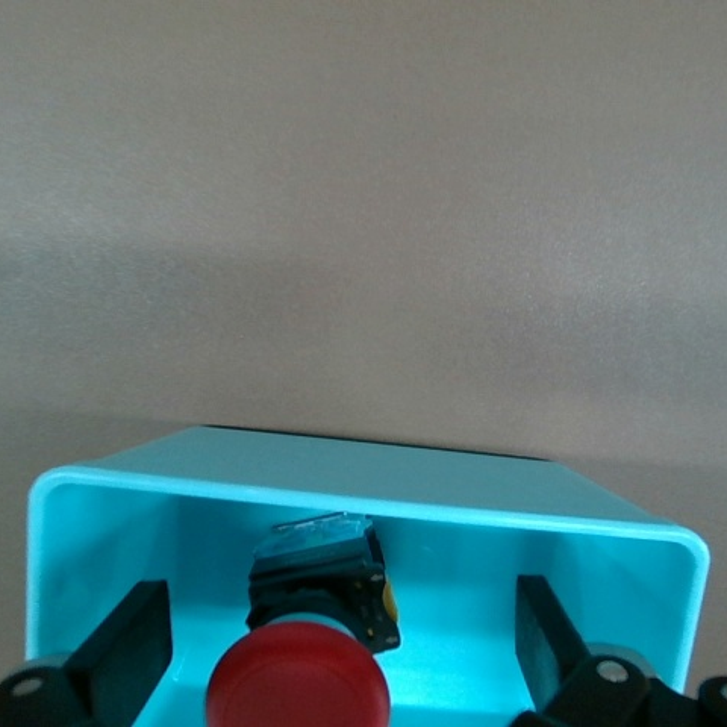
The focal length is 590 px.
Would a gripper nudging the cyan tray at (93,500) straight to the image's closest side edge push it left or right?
Left.
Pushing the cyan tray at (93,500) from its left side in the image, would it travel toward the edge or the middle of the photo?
The middle.
